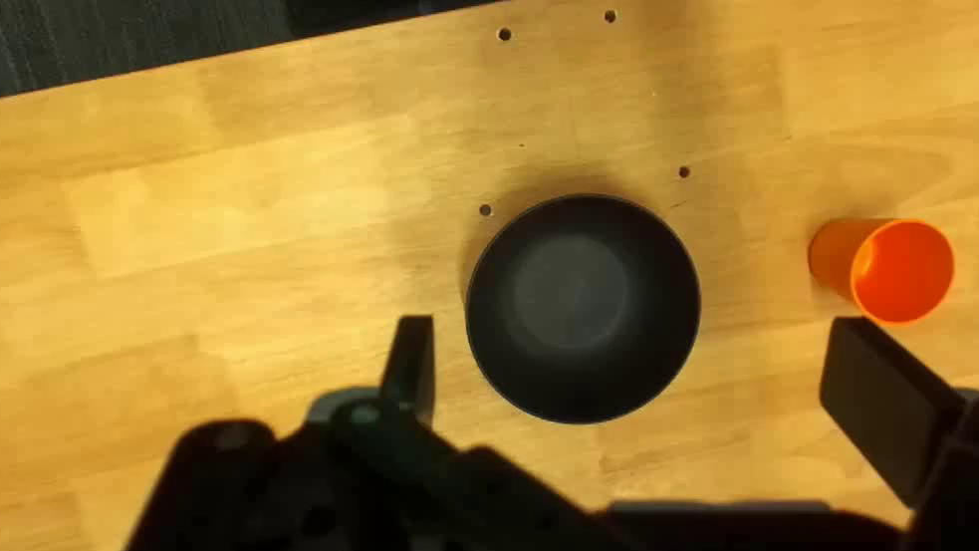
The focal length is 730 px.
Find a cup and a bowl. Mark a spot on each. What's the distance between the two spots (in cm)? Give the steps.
Cup: at (893, 270), depth: about 58.2 cm
Bowl: at (583, 310), depth: about 59.1 cm
Offset in the image plane: about 24.8 cm
Depth offset = 59.1 - 58.2 = 0.9 cm
Straight-line distance = sqrt(offset in the image plane^2 + depth offset^2) = sqrt(24.8^2 + 0.9^2) = 24.8 cm
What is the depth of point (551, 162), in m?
0.570
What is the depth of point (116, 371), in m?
0.577
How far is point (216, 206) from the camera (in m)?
0.559
